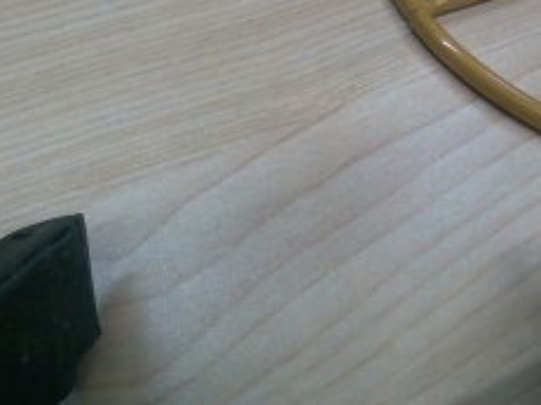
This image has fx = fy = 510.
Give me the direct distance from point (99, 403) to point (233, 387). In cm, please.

2.5 centimetres

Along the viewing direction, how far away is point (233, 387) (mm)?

94 millimetres

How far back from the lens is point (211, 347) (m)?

0.097 metres

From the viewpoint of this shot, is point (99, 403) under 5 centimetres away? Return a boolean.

False

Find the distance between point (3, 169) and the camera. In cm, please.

11.7 centimetres

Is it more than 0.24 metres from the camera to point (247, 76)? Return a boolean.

False

